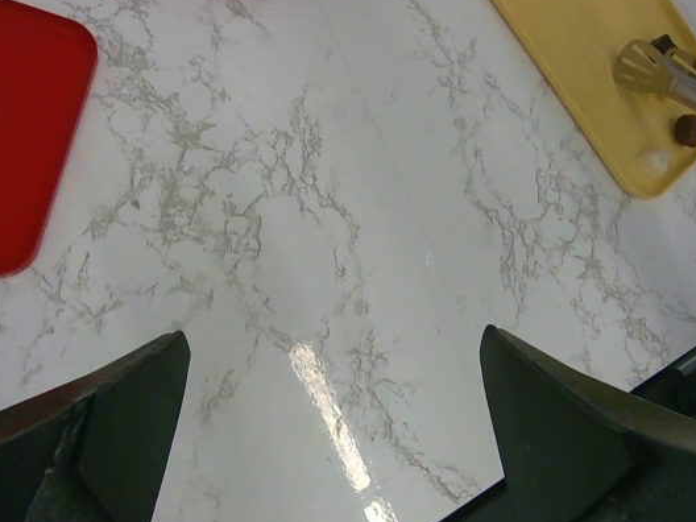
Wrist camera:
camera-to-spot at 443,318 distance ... 16.3 inches
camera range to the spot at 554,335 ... 17.6 inches
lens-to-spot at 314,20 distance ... 17.2 inches
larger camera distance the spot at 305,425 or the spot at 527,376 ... The spot at 305,425
